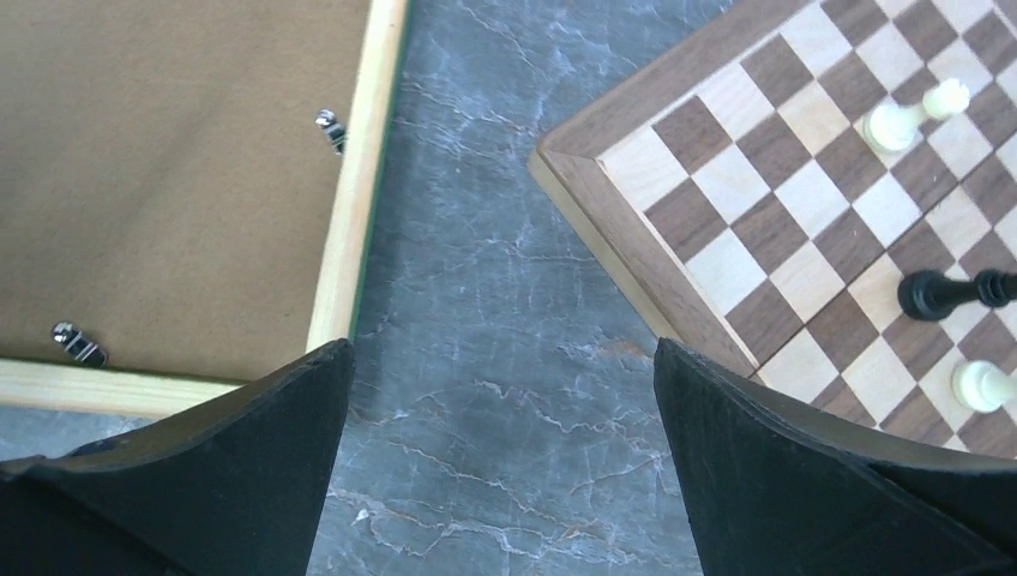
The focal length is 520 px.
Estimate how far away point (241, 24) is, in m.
0.240
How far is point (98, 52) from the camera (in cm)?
23.0
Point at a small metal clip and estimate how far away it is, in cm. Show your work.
Pixel: (83, 348)
Opposite edges: (54, 325), (102, 365)
Apparent span = √((102 − 54)² + (365 − 325)²) = 62 px
Actual span ≈ 2.6 cm
Depth = focal length × actual span / apparent span = 520 × 2.6 / 62 = 21.8 cm
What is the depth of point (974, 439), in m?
0.248
